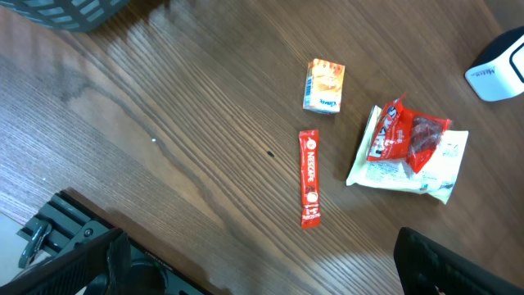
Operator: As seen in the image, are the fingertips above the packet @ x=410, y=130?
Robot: no
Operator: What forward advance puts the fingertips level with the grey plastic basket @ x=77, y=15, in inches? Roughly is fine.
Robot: 9 in
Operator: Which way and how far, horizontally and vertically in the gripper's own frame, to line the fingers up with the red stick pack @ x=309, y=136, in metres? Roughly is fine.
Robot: right by 0.07 m, down by 0.09 m
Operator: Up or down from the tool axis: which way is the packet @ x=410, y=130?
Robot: down
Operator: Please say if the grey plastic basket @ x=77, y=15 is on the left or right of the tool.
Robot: left
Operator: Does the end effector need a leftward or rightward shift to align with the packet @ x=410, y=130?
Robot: right
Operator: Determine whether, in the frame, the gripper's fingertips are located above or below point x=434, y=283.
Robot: above
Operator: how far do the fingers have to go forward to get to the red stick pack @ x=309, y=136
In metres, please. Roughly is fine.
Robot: 0.31 m
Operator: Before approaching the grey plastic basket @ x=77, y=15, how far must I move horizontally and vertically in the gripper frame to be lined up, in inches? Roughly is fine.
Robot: left by 7 in, up by 3 in
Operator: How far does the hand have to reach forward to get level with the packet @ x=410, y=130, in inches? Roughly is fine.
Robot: 12 in
